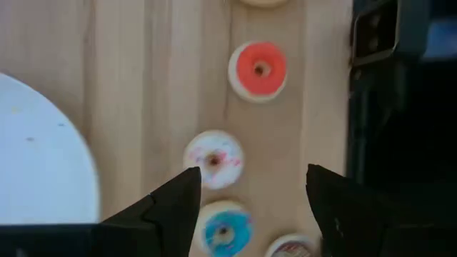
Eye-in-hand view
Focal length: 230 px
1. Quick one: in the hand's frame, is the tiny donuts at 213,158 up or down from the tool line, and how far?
Down by 3.5 cm.
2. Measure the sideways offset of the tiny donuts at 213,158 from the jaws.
Left by 2.5 cm.
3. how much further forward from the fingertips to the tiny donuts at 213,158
Around 8.3 cm.
